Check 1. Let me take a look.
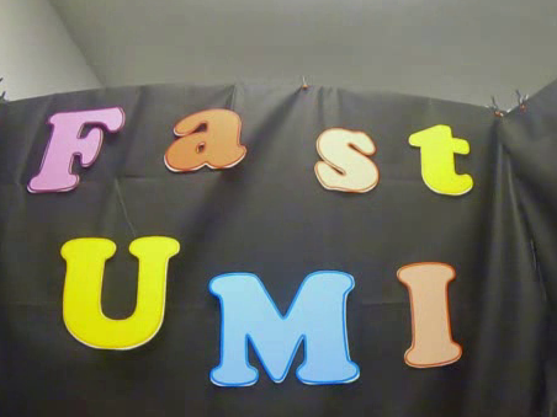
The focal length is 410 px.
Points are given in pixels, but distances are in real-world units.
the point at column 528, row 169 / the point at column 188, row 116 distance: 110.4 centimetres
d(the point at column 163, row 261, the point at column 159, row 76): 277.7 centimetres
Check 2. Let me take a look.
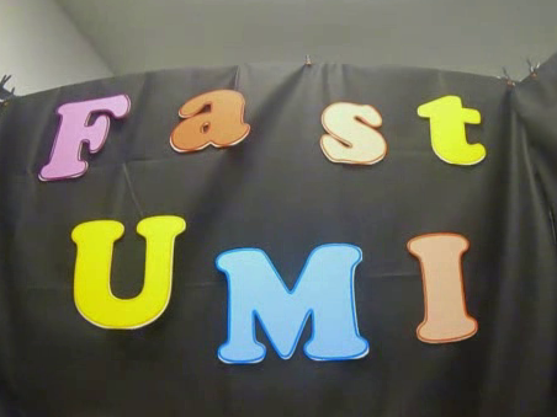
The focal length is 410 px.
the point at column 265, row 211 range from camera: 104.6 centimetres
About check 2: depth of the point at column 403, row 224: 101.1 centimetres
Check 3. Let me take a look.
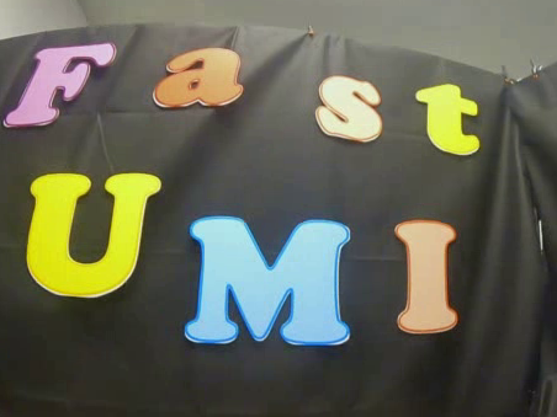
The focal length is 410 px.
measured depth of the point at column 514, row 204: 99.0 centimetres
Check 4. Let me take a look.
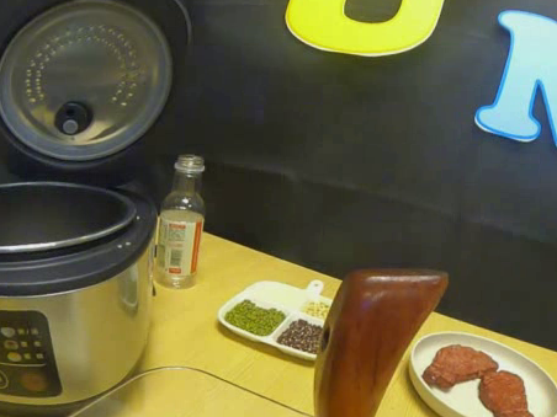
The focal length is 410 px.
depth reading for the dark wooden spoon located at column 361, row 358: 9.3 centimetres
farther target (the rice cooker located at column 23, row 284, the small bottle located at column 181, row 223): the small bottle
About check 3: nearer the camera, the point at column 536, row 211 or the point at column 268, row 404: the point at column 268, row 404
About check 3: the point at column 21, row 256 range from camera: 81.5 centimetres
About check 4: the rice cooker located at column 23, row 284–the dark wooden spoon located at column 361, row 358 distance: 21.0 centimetres
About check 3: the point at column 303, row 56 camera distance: 114.2 centimetres
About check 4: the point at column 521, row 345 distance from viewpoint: 49.9 centimetres
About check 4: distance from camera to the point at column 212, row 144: 80.1 centimetres
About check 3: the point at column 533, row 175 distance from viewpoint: 99.8 centimetres
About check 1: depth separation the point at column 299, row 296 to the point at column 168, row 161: 18.1 centimetres
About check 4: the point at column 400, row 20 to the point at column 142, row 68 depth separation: 28.9 centimetres
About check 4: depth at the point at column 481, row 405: 34.4 centimetres
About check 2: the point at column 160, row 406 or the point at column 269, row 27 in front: the point at column 160, row 406
